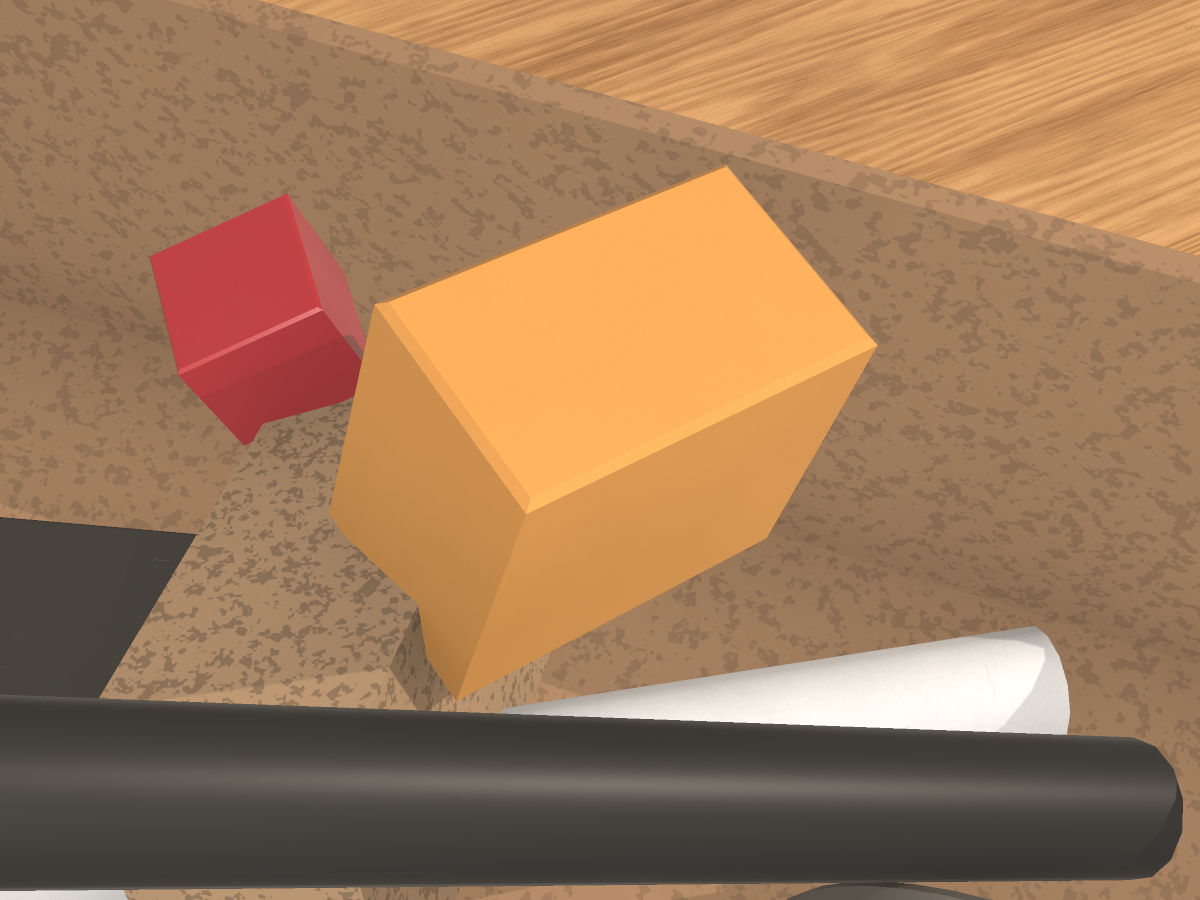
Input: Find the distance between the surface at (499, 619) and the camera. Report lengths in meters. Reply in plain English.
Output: I'd estimate 0.299 m.
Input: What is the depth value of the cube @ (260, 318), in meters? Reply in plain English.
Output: I'd say 0.337 m.
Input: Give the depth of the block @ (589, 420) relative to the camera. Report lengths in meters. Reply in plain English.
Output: Estimated at 0.280 m.
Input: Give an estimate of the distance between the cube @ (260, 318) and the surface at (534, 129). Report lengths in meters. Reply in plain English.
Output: Close to 0.065 m.
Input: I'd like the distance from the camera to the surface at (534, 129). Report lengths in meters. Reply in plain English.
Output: 0.363 m.
